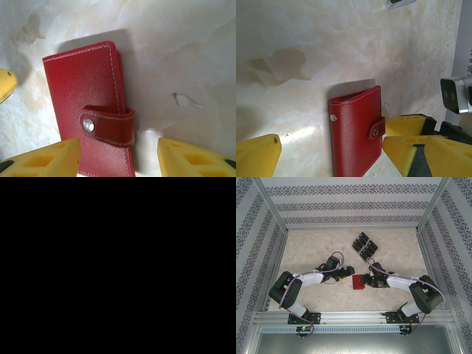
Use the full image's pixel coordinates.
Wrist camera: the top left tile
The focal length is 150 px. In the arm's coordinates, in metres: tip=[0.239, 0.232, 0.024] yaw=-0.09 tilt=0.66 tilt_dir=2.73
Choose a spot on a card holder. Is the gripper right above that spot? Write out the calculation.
Card holder: at (86, 107)
Where the gripper would land: (119, 144)
Gap right in the picture ≈ -0.027 m
Gap up in the picture ≈ 0.021 m
Picture right, in the arm's axes = (cos(yaw), sin(yaw)) = (cos(-0.09), sin(-0.09)) = (0.996, -0.090)
Picture up, in the arm's axes = (-sin(yaw), cos(yaw)) = (0.090, 0.996)
Move = gap right × picture right + gap up × picture up = -0.027 × (0.996, -0.090) + 0.021 × (0.090, 0.996) = (-0.025, 0.023) m
New position = tip + move = (0.239, 0.232) + (-0.025, 0.023) = (0.214, 0.255) m
Length of the move = √((-0.025)² + 0.023²) = 0.034 m
Lined up (within 0.02 m)? 0.034 ≥ 0.02, so no
